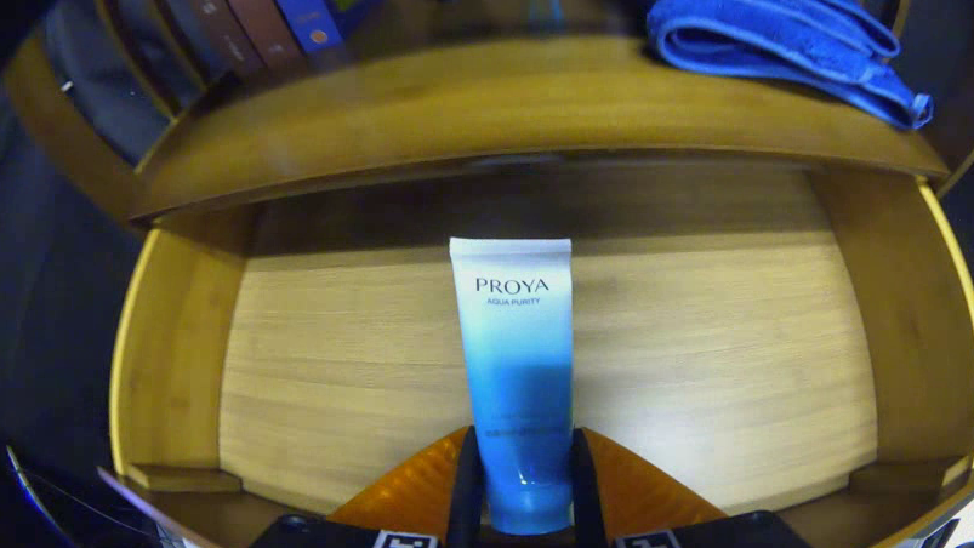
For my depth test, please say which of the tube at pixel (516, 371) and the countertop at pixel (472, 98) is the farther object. The countertop sits farther back.
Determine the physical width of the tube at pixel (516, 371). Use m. I'd put it at 0.035 m.
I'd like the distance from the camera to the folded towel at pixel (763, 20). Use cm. Around 12.5 cm.
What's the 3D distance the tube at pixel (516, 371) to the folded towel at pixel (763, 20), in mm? roughly 214 mm
